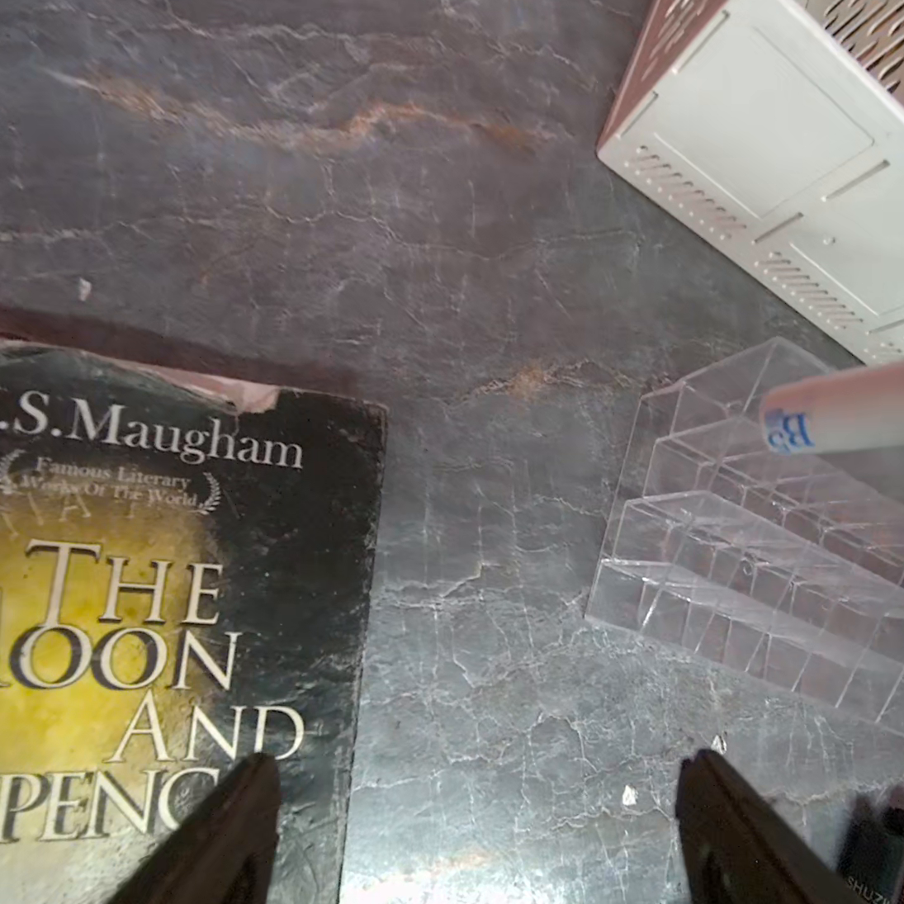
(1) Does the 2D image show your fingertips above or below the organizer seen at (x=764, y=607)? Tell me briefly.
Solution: In the 2D image, the fingertips are below the organizer seen at (x=764, y=607).
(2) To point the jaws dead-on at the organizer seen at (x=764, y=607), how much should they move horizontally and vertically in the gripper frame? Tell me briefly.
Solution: Shift 132 mm right and 83 mm down.
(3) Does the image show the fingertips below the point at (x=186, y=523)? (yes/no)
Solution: Yes.
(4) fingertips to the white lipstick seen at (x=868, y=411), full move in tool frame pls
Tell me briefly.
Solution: Shift 90 mm right, 40 mm up and 58 mm forward.
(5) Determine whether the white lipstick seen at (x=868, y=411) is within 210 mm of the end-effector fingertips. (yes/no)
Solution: Yes
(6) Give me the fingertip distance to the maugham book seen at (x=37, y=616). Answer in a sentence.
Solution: The straight-line distance between the gripper tips and the maugham book seen at (x=37, y=616) is 127 mm.
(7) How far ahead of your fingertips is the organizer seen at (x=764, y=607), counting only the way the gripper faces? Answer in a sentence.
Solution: The forward offset of the organizer seen at (x=764, y=607) from the gripper's fingertips along the tool axis is 139 mm.
